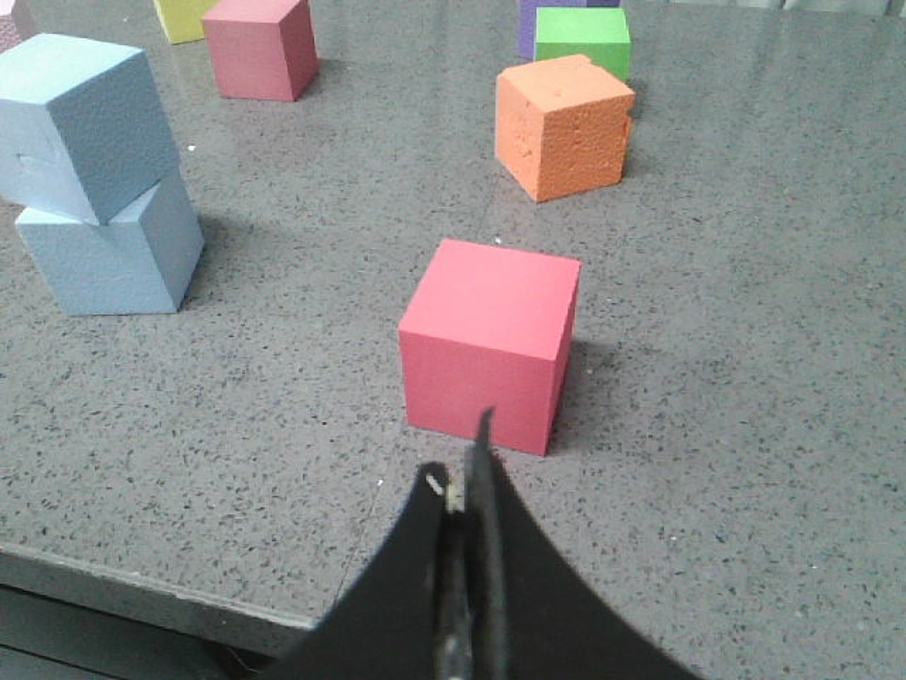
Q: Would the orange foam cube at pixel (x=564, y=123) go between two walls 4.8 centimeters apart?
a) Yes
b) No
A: b
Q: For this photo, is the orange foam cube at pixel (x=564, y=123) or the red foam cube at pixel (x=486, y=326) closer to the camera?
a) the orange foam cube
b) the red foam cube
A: b
